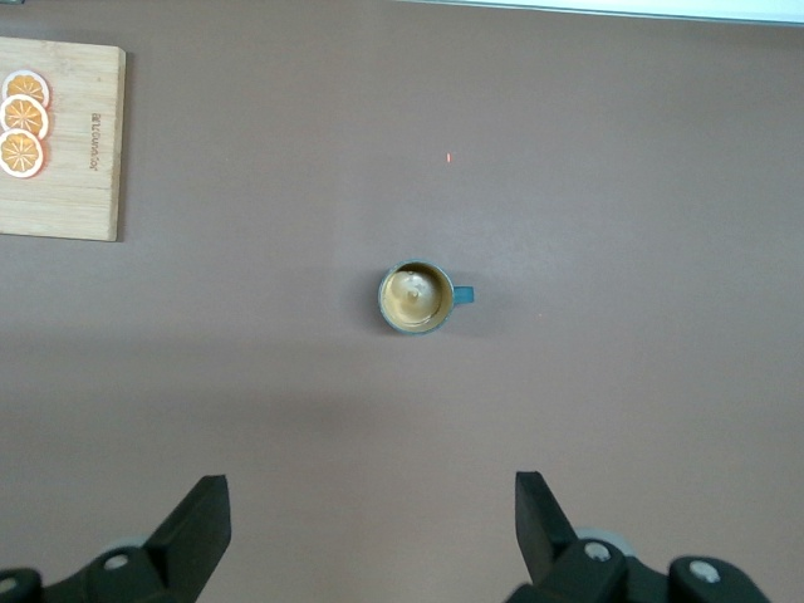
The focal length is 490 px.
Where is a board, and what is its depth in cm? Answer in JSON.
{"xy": [68, 201], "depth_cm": 60.0}
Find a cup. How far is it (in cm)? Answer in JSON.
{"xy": [417, 294], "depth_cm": 61.7}
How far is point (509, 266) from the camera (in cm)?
61.9
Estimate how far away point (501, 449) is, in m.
0.628
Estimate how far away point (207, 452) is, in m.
0.626
